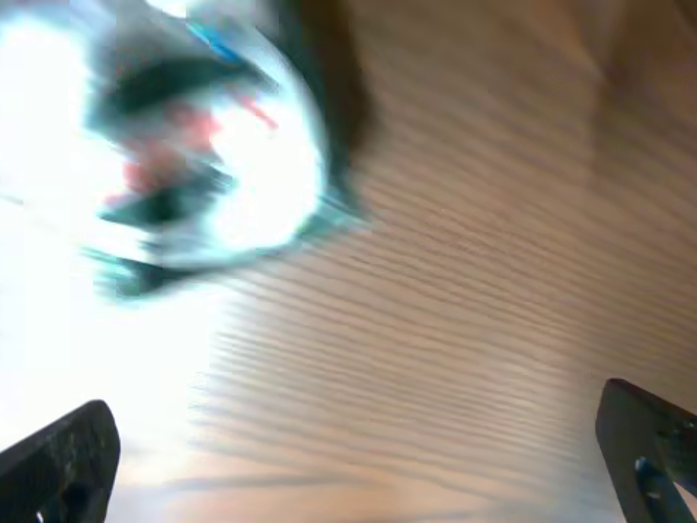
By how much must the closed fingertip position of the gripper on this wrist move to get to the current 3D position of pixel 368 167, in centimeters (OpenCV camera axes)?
(0.6, -5.9, 3.0)

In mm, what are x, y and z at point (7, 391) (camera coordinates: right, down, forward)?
(-110, 42, 150)

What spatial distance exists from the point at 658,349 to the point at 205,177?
18.7 cm

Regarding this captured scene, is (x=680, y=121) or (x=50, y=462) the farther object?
(x=680, y=121)

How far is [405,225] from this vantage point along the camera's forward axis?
13.7 centimetres

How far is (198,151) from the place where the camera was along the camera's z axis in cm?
9.1

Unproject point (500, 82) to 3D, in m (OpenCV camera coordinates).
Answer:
(0.038, -0.045, 0.118)

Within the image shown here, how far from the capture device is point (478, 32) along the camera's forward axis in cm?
11.0

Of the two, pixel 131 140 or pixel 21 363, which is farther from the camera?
pixel 21 363

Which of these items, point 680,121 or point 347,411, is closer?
point 680,121

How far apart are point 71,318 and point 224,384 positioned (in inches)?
2.08

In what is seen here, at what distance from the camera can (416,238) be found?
0.140m

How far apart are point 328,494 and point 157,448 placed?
8.0 centimetres

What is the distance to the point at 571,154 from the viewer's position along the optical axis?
0.133m

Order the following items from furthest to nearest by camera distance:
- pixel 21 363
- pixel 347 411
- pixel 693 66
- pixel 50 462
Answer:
pixel 347 411, pixel 21 363, pixel 693 66, pixel 50 462

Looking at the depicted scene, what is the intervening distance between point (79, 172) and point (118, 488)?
151 mm

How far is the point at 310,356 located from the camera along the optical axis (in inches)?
6.35

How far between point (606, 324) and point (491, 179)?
0.084 meters

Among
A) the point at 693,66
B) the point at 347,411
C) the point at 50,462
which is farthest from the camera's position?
the point at 347,411

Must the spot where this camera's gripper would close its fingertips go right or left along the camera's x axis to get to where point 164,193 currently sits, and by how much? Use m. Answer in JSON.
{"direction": "left", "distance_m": 0.036}

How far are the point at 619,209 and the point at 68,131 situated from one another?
0.149 metres

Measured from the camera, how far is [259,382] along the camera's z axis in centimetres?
16.5

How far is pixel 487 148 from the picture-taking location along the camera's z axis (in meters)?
0.128

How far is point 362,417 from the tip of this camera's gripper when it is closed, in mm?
93

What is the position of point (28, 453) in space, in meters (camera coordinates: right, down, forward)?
(-0.050, 0.030, 0.072)

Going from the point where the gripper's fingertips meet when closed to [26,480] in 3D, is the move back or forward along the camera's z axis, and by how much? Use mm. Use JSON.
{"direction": "back", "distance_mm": 25}

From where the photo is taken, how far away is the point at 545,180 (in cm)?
13.6
